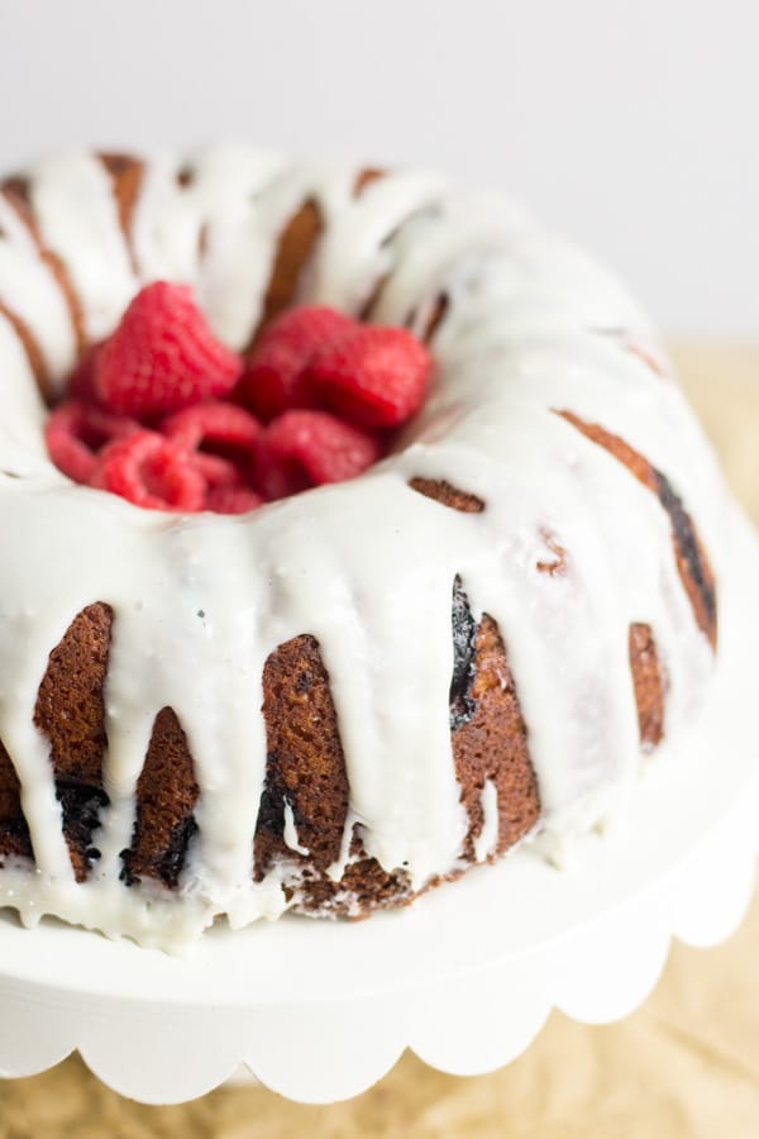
1. Quick check: width of the raspberry @ column 163, row 356?
2.4 cm.
2. What's the span of the pile of raspberry @ column 232, row 406 along its longest direction?
8.0 cm.
